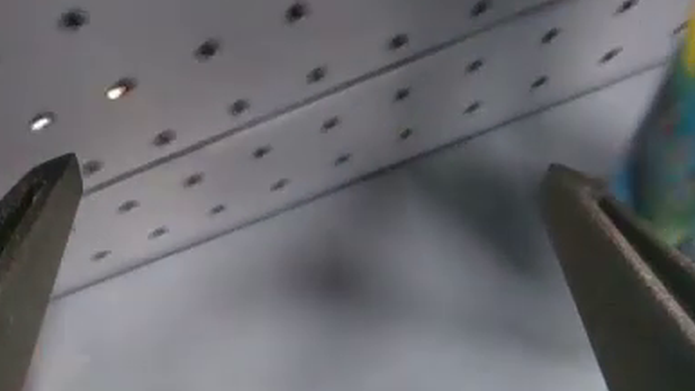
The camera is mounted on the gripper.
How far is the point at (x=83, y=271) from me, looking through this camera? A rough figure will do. 9 in
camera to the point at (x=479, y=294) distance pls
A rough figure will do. 8 in
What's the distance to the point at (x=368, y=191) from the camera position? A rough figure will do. 9 in
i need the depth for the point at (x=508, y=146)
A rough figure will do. 9 in
